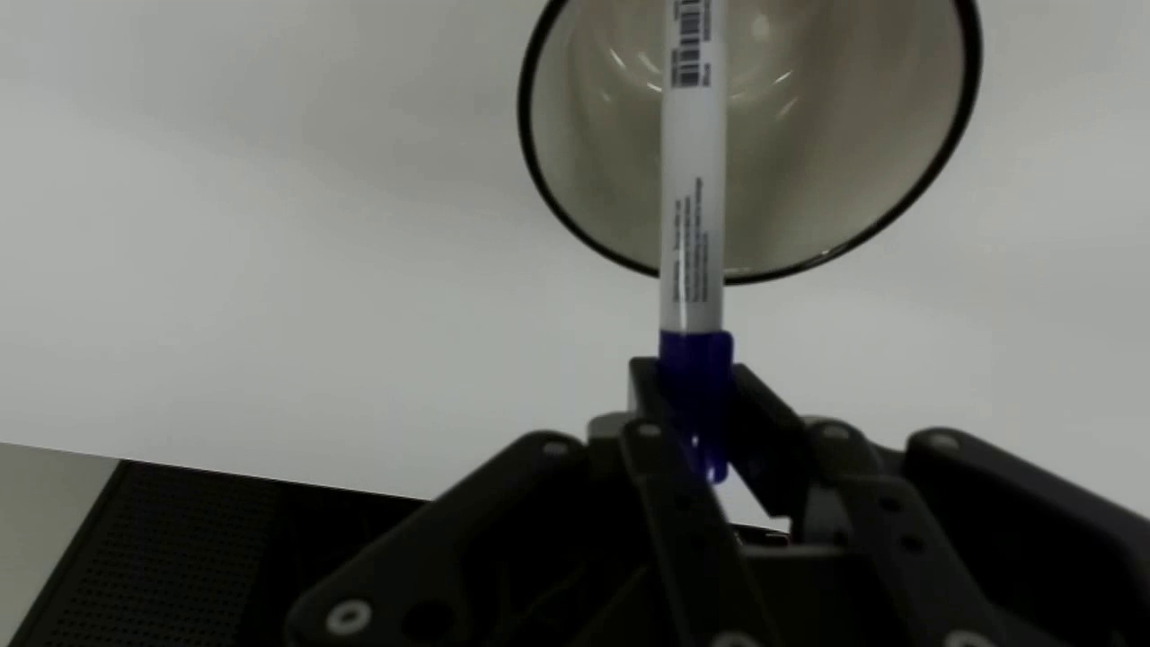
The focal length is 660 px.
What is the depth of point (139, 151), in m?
0.272
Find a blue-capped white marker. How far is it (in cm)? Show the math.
Position in the image: (696, 347)
Edges: (661, 241), (723, 241)
Size in pixels = 723 - 661 = 62 px
Physical size ~ 1.5 cm
Depth = focal length * physical size / size in pixels = 660 * 1.5 / 62 = 16.0 cm
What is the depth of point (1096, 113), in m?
0.228
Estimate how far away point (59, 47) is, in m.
0.239
